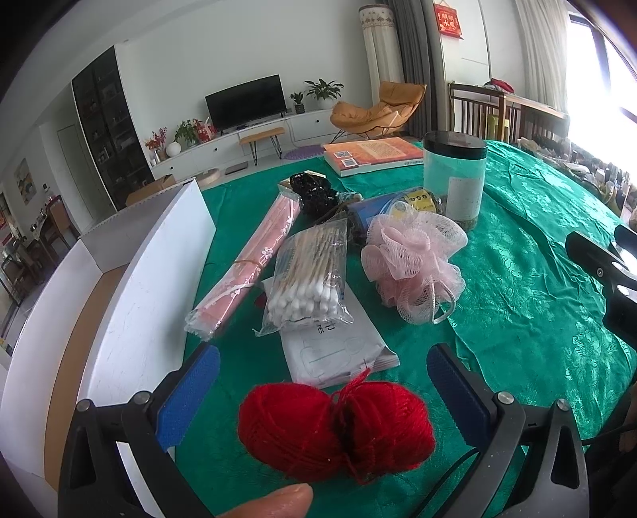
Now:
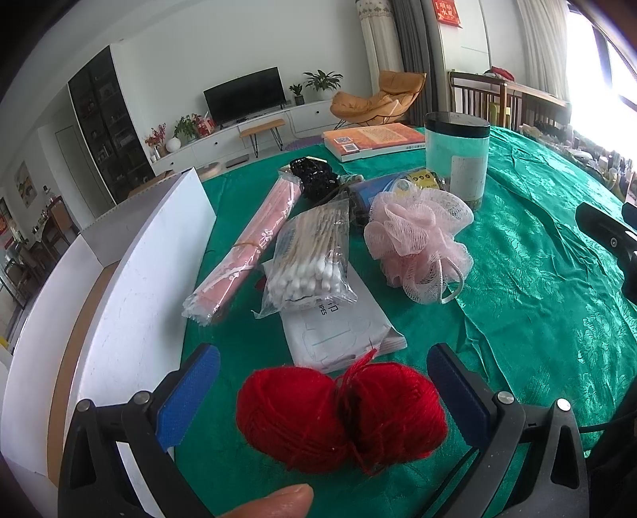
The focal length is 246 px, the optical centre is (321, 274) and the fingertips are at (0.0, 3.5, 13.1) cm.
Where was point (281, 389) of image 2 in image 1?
[281, 404]
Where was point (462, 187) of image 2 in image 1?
[458, 206]
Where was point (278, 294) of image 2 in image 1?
[278, 314]
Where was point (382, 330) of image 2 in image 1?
[376, 349]
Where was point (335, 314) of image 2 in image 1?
[332, 333]
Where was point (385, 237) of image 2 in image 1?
[381, 260]
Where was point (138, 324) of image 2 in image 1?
[141, 337]
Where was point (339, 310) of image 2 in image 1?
[336, 330]
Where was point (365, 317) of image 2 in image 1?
[360, 337]
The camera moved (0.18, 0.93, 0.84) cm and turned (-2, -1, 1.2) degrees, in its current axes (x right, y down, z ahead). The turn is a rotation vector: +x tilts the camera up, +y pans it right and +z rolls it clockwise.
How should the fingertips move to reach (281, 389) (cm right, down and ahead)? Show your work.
Match in image 1: (281, 404)
Lens distortion: too large to triangulate
Depth: about 11.0 cm
Right of the camera: about -2.0 cm
Down from the camera: about 5.6 cm
From the fingertips = (right, down, depth) - fingertips = (-2.0, 5.6, 11.0) - (0.0, 3.5, 13.1) = (-2.0, 2.1, -2.1) cm
Between the fingers? maybe
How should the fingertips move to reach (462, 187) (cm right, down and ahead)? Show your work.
Match in image 1: (458, 206)
Lens distortion: too large to triangulate
Depth: about 24.0 cm
Right of the camera: about 16.5 cm
Down from the camera: about -10.2 cm
From the fingertips = (right, down, depth) - fingertips = (16.5, -10.2, 24.0) - (0.0, 3.5, 13.1) = (16.5, -13.7, 10.9) cm
Between the fingers? no
